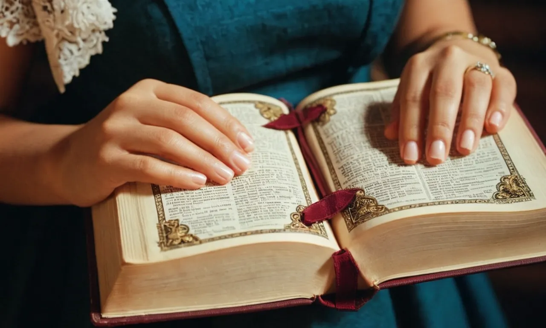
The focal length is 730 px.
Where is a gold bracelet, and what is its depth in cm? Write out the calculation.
Location: (470, 37)
Opposite edges: (438, 36), (496, 45)
Size in the image = sqrt((496 - 438)^2 + (45 - 36)^2) = 59 px
Real size ≈ 5.5 cm
Distance = focal length * real size / size in the image = 730 * 5.5 / 59 = 68.1 cm
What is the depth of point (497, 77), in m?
0.625
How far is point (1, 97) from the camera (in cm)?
63.0
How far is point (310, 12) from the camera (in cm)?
63.8
